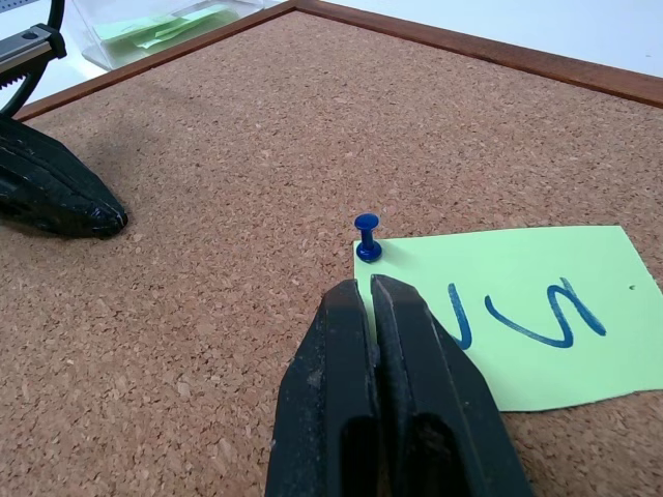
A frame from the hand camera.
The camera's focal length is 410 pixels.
Operator: distance from the point at 106,424 to the green note seen at 518,316? Use a full sentence.
Robot: The distance separating the point at 106,424 and the green note seen at 518,316 is roughly 105 mm.
Operator: which of the point at 543,364 and the dark blue pushpin seen at 368,236 does the camera see from farther away
Use a full sentence.
Robot: Comparing the dark blue pushpin seen at 368,236 and the point at 543,364, the more distant object is the dark blue pushpin seen at 368,236.
Operator: how far away is the point at 240,109 from the camera in this shot
Use a full sentence.
Robot: The point at 240,109 lies at roughly 203 mm from the camera.
Operator: Which is the closer of the two, the green note seen at 518,316 or the point at 559,137? Use a full sentence.
Robot: Of the two, the green note seen at 518,316 and the point at 559,137, the one nearest the camera is the green note seen at 518,316.
Operator: Depth reading at the point at 169,285? Use a full sentence.
Robot: The distance between the lens and the point at 169,285 is 127 mm.
Operator: Tell me the distance from the viewpoint to the point at 268,346. Use a full sentence.
Robot: Looking through the camera, the point at 268,346 is about 107 mm away.
Operator: the depth at the point at 106,424? Use a full sentence.
Robot: Along the camera's viewing axis, the point at 106,424 is 99 mm out.
